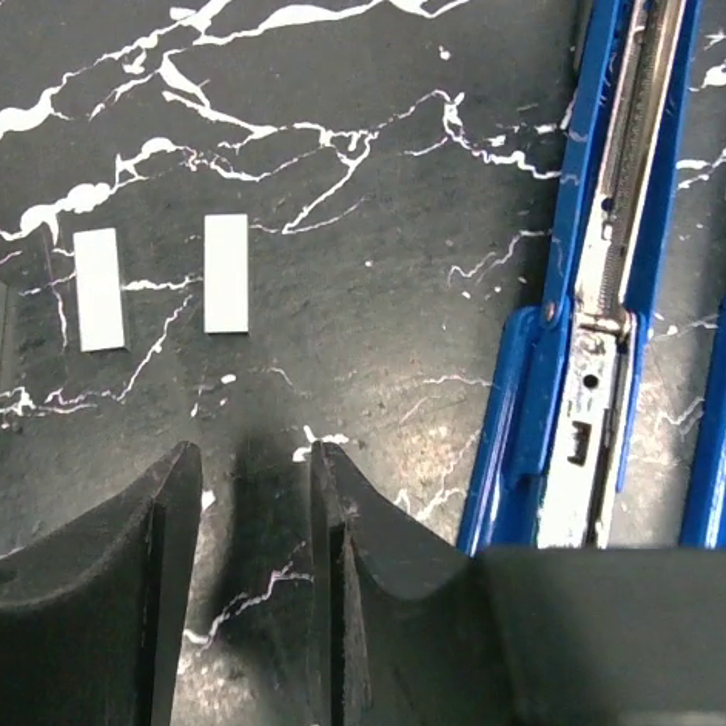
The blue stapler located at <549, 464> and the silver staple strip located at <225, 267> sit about 0.10 meters from each other.
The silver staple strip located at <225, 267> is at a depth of 0.19 meters.
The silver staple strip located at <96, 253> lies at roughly 0.19 meters from the camera.
